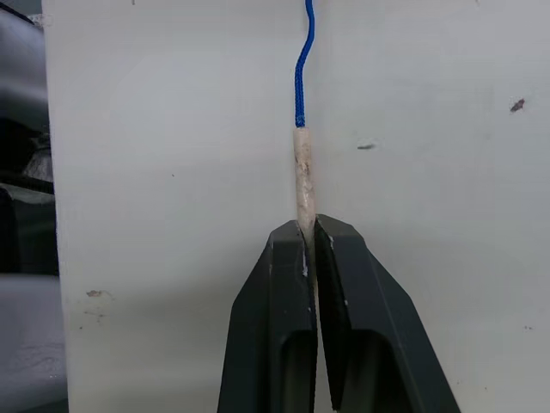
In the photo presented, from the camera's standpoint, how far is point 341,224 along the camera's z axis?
0.091 m

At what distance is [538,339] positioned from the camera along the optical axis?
9.6 centimetres

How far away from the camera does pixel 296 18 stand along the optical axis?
0.122m

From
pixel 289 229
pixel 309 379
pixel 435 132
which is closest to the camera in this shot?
pixel 309 379

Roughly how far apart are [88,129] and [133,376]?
7.7cm

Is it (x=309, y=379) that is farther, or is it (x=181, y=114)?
(x=181, y=114)

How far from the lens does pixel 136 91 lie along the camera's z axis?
11.4 centimetres

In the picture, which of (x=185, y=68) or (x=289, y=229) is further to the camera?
(x=185, y=68)

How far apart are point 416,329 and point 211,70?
0.100m

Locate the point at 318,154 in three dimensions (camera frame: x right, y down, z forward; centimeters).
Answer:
(1.4, -1.6, 10.8)

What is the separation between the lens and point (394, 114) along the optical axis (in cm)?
11.4

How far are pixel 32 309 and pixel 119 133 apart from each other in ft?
0.605

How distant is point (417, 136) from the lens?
11.2 cm

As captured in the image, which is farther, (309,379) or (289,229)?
(289,229)

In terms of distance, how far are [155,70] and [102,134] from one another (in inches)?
1.13

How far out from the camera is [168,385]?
0.295 ft

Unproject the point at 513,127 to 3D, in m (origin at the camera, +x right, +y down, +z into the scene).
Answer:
(0.083, -0.026, 0.116)

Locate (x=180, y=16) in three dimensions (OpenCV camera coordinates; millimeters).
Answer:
(-35, -68, 122)

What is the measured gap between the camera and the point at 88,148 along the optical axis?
10.7cm

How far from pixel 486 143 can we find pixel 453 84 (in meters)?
0.024

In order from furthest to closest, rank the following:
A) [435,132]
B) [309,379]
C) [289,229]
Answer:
[435,132] > [289,229] > [309,379]

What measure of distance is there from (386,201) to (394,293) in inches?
1.71

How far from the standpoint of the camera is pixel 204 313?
0.312 ft
